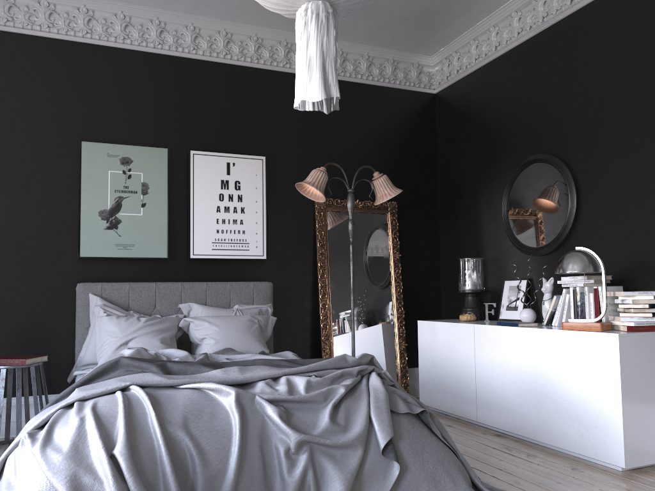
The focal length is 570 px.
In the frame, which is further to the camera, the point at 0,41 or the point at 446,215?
the point at 446,215

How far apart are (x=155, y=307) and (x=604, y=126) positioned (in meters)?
4.11

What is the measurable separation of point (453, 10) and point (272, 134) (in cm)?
215

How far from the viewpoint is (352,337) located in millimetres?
5358

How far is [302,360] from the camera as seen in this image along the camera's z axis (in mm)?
3731

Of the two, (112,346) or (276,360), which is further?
(112,346)

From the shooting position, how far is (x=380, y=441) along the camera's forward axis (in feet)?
9.65

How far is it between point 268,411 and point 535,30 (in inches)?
168

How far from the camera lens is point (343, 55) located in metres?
6.21

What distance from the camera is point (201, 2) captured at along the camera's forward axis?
531 centimetres

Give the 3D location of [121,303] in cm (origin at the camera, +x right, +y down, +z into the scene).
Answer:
(-184, 42, 505)

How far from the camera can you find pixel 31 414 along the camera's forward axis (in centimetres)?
486

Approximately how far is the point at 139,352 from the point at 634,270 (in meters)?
3.62

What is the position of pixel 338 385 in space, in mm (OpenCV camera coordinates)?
(61, 709, 3115)

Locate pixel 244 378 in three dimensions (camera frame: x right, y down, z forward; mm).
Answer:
(-463, 679, 3170)

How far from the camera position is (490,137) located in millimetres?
5788

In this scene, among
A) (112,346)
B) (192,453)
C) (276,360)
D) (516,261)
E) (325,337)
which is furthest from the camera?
(325,337)

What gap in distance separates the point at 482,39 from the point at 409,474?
4.60 metres

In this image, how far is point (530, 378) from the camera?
4.32m

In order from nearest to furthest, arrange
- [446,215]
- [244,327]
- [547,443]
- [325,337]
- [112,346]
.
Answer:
[547,443] → [112,346] → [244,327] → [325,337] → [446,215]

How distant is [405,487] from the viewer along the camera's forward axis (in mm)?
2940

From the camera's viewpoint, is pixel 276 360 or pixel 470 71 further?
pixel 470 71

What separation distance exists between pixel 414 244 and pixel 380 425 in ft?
12.2
